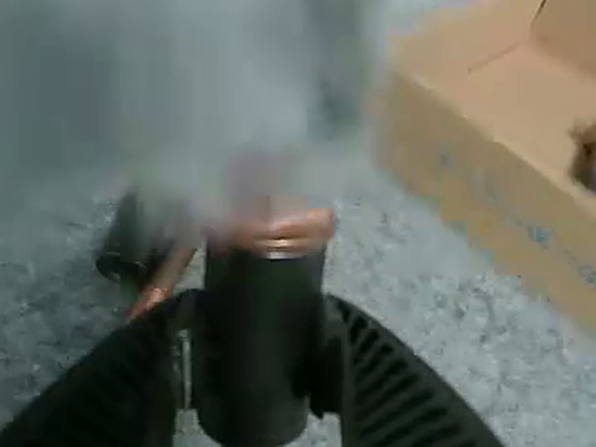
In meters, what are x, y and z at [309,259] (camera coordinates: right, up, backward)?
(0.002, -0.005, -0.109)

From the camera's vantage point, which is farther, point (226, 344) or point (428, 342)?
point (428, 342)

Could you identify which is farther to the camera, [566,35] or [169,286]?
[566,35]

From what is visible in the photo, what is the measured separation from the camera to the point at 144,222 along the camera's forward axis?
10.41 inches

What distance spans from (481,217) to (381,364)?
198 mm

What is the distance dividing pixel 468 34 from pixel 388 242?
0.390ft

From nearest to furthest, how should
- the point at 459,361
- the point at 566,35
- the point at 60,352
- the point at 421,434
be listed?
the point at 421,434, the point at 60,352, the point at 459,361, the point at 566,35

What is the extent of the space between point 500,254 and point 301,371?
0.647ft

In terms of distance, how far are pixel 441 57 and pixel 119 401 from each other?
0.925 ft

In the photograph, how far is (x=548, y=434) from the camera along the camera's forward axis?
0.832 ft

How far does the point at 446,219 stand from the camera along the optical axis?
309mm

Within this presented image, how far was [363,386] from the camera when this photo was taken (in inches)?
4.09

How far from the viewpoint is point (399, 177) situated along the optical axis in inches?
12.53

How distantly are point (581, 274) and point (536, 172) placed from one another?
41 millimetres

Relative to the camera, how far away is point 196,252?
268 mm

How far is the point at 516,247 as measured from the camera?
290mm

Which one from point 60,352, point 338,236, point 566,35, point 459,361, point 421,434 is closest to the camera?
point 421,434

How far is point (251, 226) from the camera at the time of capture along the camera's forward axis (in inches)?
4.17

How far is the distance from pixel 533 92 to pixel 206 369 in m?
0.307

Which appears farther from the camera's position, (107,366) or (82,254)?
(82,254)

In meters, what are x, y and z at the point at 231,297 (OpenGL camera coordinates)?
(-0.010, -0.011, -0.110)

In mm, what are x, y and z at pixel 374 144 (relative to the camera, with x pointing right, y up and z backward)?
(33, 34, -320)

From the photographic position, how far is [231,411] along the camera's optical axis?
11.6cm
